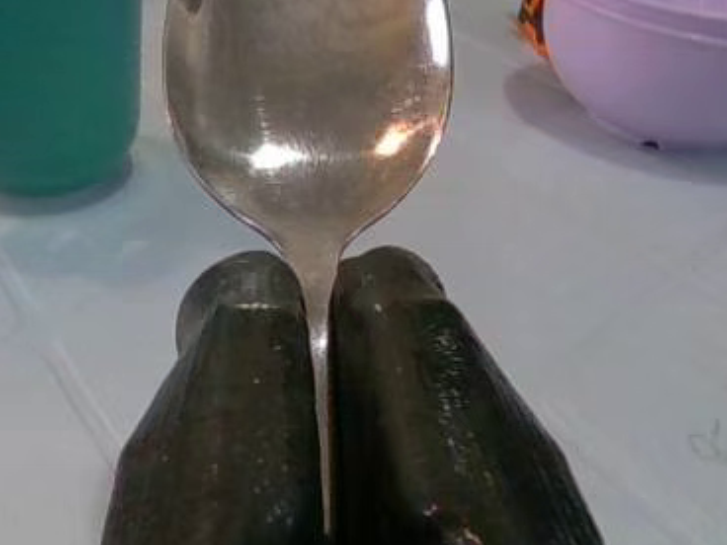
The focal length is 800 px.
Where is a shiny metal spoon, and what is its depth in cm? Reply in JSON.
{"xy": [309, 34], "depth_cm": 11.5}
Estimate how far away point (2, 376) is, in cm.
21.2
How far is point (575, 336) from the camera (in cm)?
24.8
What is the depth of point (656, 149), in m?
0.369
